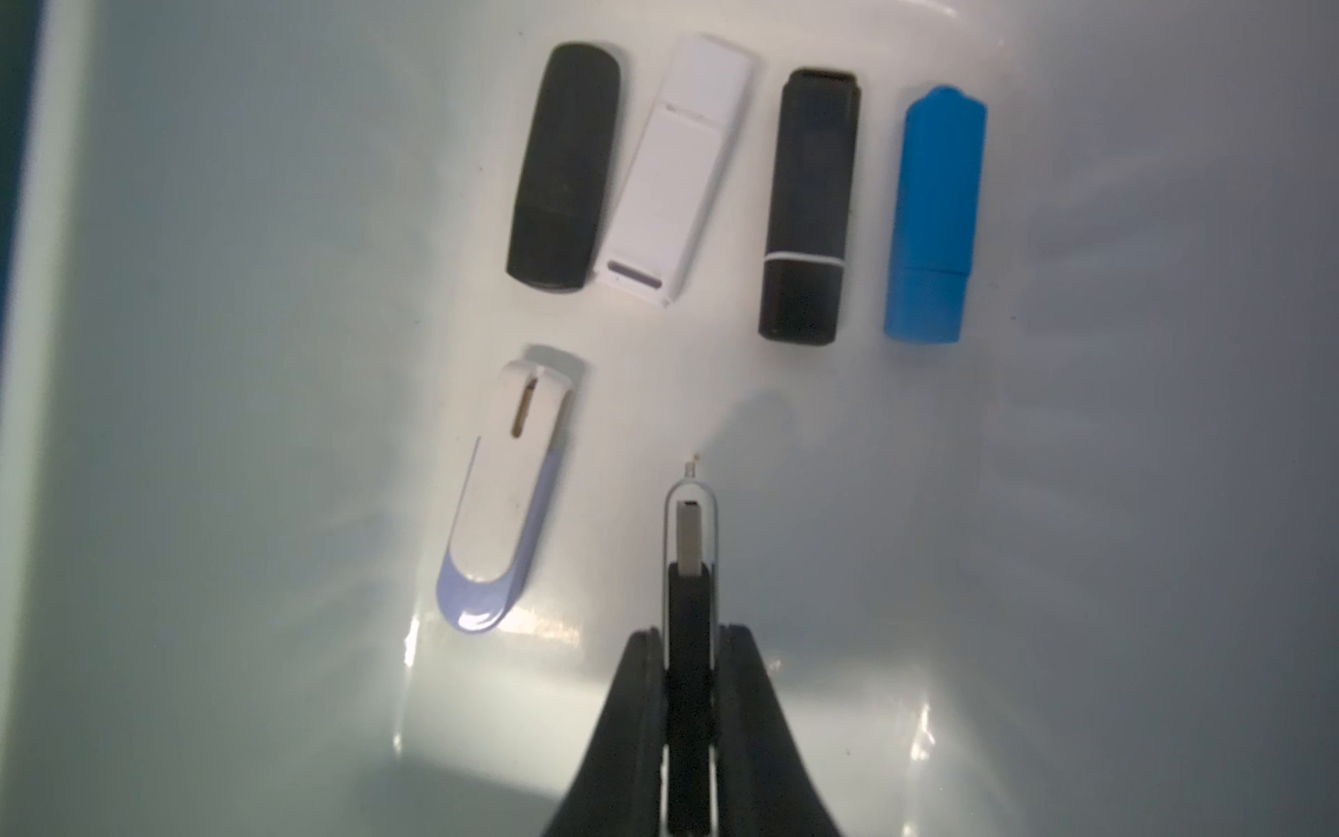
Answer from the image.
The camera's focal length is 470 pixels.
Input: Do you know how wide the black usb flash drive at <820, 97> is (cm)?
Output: 1.8 cm
